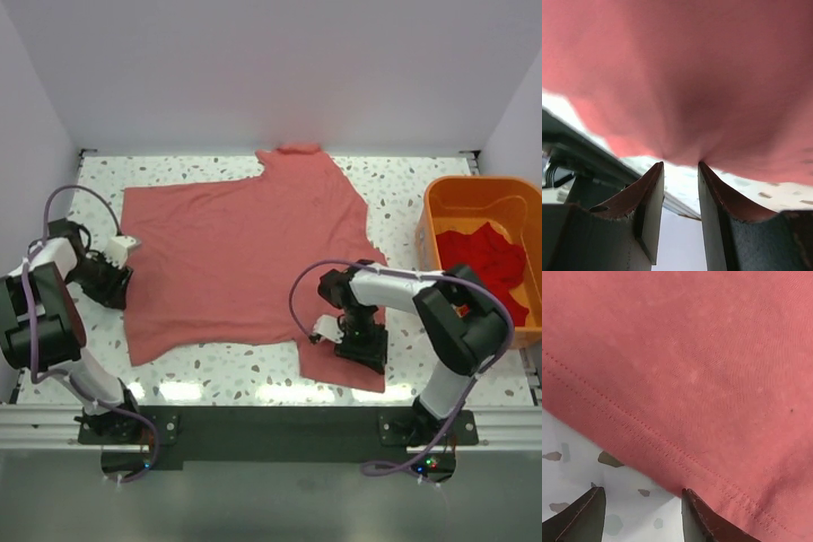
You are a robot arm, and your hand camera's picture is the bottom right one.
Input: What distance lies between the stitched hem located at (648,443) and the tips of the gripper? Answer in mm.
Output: It measures 26 mm.
